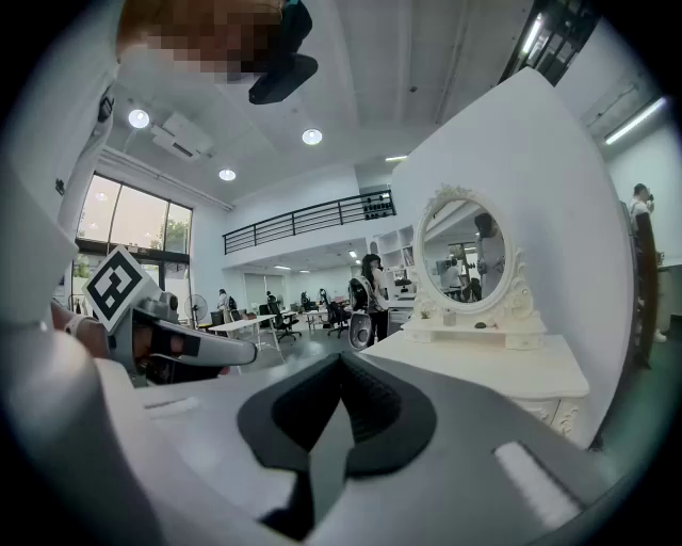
**Question:** What's the distance from my viewpoint to the spot at (231, 231)?
**Answer:** about 5.27 meters

**Question:** What's the distance from my viewpoint to the spot at (245, 228)?
**Answer:** about 5.21 meters

**Question:** What's the distance from my viewpoint to the black-railed mezzanine balcony at (304, 224)?
**Answer:** about 4.84 meters

**Question:** What's the distance from my viewpoint to the spot at (210, 185)?
**Answer:** about 4.24 meters

**Question:** What's the distance from my viewpoint to the spot at (438, 350)?
**Answer:** about 0.68 meters

